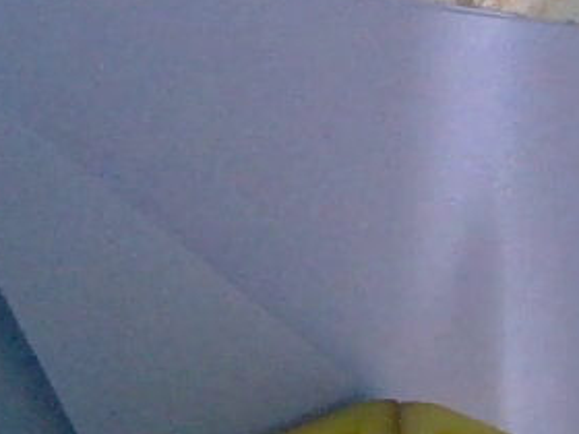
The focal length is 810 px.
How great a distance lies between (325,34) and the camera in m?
0.08

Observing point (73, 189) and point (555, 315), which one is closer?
point (73, 189)

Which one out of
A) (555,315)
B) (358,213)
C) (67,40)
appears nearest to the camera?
(67,40)

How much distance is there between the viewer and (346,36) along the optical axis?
0.279 feet

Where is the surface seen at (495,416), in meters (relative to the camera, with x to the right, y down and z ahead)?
(0.027, 0.027, 0.107)

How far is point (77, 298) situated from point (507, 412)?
62 mm

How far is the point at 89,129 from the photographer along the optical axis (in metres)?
0.07

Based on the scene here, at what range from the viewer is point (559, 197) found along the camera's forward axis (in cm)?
10.9

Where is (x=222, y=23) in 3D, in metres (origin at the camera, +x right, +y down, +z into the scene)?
(-0.006, -0.019, 0.077)

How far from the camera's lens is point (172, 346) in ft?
0.26

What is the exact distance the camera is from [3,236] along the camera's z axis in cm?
6.9

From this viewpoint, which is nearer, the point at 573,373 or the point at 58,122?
the point at 58,122

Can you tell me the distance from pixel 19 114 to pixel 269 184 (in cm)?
2.5

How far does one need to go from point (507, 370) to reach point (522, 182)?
2.5 cm

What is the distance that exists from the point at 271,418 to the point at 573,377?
52 millimetres

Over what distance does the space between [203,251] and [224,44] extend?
20mm

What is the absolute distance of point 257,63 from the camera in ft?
0.26

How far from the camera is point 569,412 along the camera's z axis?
117 millimetres

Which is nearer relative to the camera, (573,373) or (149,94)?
(149,94)

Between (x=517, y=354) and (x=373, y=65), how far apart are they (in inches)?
1.82

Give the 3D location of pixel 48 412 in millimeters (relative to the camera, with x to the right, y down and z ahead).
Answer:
(-21, 17, 74)

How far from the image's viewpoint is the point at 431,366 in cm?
9.9

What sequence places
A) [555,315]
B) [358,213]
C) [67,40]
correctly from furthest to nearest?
1. [555,315]
2. [358,213]
3. [67,40]
